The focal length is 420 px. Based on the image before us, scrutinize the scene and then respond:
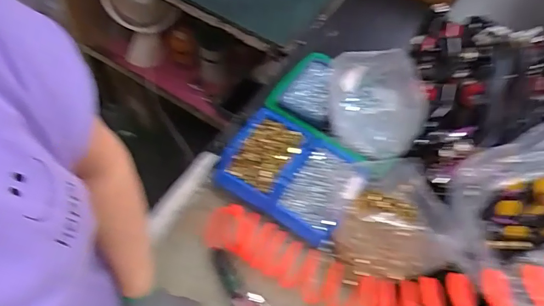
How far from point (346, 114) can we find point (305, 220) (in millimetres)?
199

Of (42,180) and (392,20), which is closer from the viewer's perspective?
(42,180)

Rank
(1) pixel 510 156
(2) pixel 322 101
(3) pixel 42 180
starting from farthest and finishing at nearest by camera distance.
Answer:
1. (2) pixel 322 101
2. (1) pixel 510 156
3. (3) pixel 42 180

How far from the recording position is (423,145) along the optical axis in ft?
2.421

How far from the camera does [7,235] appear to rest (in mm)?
243

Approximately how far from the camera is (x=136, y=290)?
49.7 cm

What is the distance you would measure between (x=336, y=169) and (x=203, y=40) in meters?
0.714

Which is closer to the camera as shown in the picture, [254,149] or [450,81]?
[254,149]

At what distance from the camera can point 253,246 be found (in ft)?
2.129

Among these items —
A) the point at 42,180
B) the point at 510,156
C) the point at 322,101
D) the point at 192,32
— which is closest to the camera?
the point at 42,180

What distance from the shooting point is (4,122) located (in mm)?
251

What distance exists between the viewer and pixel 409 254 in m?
0.632

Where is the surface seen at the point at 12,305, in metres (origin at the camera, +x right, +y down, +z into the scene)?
(-0.158, 0.092, 0.253)

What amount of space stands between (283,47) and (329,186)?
0.387m

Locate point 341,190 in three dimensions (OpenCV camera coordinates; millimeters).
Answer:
(114, 61, 680)

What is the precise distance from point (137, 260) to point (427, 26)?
0.806m

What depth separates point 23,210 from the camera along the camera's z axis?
25.6 cm

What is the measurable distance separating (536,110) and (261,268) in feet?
1.862

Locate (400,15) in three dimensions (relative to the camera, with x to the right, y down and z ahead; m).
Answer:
(0.308, -0.330, 0.995)

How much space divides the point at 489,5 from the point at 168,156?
1.134 m

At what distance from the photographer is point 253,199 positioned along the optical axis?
2.261 ft

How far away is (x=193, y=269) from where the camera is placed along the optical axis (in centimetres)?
63.2

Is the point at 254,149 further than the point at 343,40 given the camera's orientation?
No
